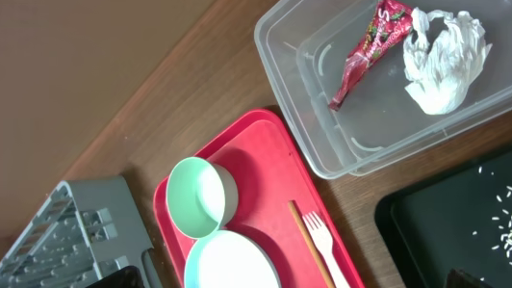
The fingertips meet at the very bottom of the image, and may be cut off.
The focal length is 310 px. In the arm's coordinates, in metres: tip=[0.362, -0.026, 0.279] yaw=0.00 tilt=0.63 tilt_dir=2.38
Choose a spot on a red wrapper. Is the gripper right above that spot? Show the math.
Red wrapper: at (390, 24)
Going straight down, the gripper lands at: (414, 198)
Gap right in the picture ~ -0.024 m
Gap up in the picture ~ 0.191 m
Picture right, in the arm's axes = (cos(yaw), sin(yaw)) = (cos(0.00), sin(0.00)) = (1.000, 0.000)
Picture up, in the arm's axes = (-sin(yaw), cos(yaw)) = (0.000, 1.000)
Move = gap right * picture right + gap up * picture up = -0.024 * (1.000, 0.000) + 0.191 * (0.000, 1.000) = (-0.024, 0.191) m
Goal = tip + move = (0.362, -0.026) + (-0.024, 0.191) = (0.338, 0.165) m
Length of the move = sqrt((-0.024)**2 + 0.191**2) = 0.193 m
Lined up (within 0.02 m)? 0.193 >= 0.02, so no
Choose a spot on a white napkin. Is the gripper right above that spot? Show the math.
White napkin: at (442, 71)
Going straight down, the gripper lands at: (414, 198)
Gap right in the picture ~ 0.029 m
Gap up in the picture ~ 0.126 m
Picture right, in the arm's axes = (cos(yaw), sin(yaw)) = (cos(0.00), sin(0.00)) = (1.000, 0.000)
Picture up, in the arm's axes = (-sin(yaw), cos(yaw)) = (0.000, 1.000)
Move = gap right * picture right + gap up * picture up = 0.029 * (1.000, 0.000) + 0.126 * (0.000, 1.000) = (0.029, 0.126) m
Goal = tip + move = (0.362, -0.026) + (0.029, 0.126) = (0.391, 0.100) m
Length of the move = sqrt(0.029**2 + 0.126**2) = 0.129 m
Lined up (within 0.02 m)? 0.129 >= 0.02, so no
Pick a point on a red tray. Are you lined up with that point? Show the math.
Red tray: at (251, 148)
Going straight down, the gripper lands at: (414, 198)
Gap right in the picture ~ -0.225 m
Gap up in the picture ~ 0.059 m
Picture right, in the arm's axes = (cos(yaw), sin(yaw)) = (cos(0.00), sin(0.00)) = (1.000, 0.000)
Picture up, in the arm's axes = (-sin(yaw), cos(yaw)) = (0.000, 1.000)
Move = gap right * picture right + gap up * picture up = -0.225 * (1.000, 0.000) + 0.059 * (0.000, 1.000) = (-0.225, 0.059) m
Goal = tip + move = (0.362, -0.026) + (-0.225, 0.059) = (0.137, 0.033) m
Length of the move = sqrt((-0.225)**2 + 0.059**2) = 0.233 m
Lined up (within 0.02 m)? 0.233 >= 0.02, so no
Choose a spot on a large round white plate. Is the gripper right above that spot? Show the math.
Large round white plate: at (232, 283)
Going straight down, the gripper lands at: (414, 198)
Gap right in the picture ~ -0.261 m
Gap up in the picture ~ -0.147 m
Picture right, in the arm's axes = (cos(yaw), sin(yaw)) = (cos(0.00), sin(0.00)) = (1.000, 0.000)
Picture up, in the arm's axes = (-sin(yaw), cos(yaw)) = (0.000, 1.000)
Move = gap right * picture right + gap up * picture up = -0.261 * (1.000, 0.000) + (-0.147) * (0.000, 1.000) = (-0.261, -0.147) m
Goal = tip + move = (0.362, -0.026) + (-0.261, -0.147) = (0.101, -0.173) m
Length of the move = sqrt((-0.261)**2 + (-0.147)**2) = 0.300 m
Lined up (within 0.02 m)? 0.300 >= 0.02, so no
